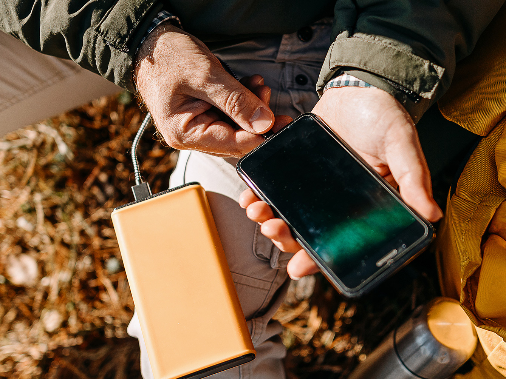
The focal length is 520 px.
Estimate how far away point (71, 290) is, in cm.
77.6
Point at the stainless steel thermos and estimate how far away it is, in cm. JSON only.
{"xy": [403, 368], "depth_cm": 56.5}
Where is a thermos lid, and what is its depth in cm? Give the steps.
Pixel: (435, 340)
Edges: (405, 367), (465, 313)
Size in pixels = sqrt((465 - 405)^2 + (367 - 313)^2) = 81 px
Physical size ≈ 8.3 cm
Distance = focal length * physical size / size in pixels = 520 * 8.3 / 81 = 53.3 cm
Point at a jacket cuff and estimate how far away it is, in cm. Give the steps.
Pixel: (385, 68)
Edges: (330, 49), (441, 89)
Size in pixels = sqrt((441 - 330)^2 + (89 - 49)^2) = 118 px
Physical size ≈ 9.6 cm
Distance = focal length * physical size / size in pixels = 520 * 9.6 / 118 = 42.3 cm
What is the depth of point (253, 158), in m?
0.45
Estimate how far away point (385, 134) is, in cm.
41.9
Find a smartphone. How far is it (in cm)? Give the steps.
Pixel: (335, 205)
Edges: (267, 139), (401, 268)
Size in pixels = sqrt((401 - 267)^2 + (268 - 139)^2) = 186 px
Physical size ≈ 15.1 cm
Distance = focal length * physical size / size in pixels = 520 * 15.1 / 186 = 42.2 cm
